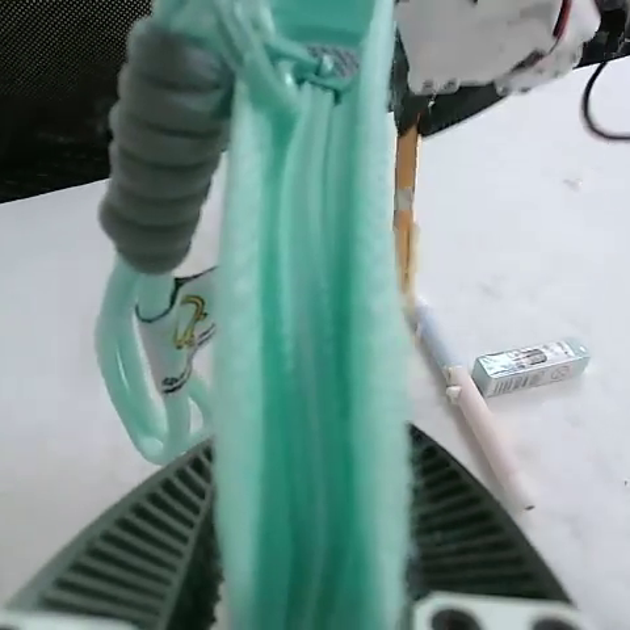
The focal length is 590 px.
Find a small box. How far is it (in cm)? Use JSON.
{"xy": [528, 365], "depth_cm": 30.7}
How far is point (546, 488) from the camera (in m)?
0.270
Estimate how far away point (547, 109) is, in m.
0.549
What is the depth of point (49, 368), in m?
0.326
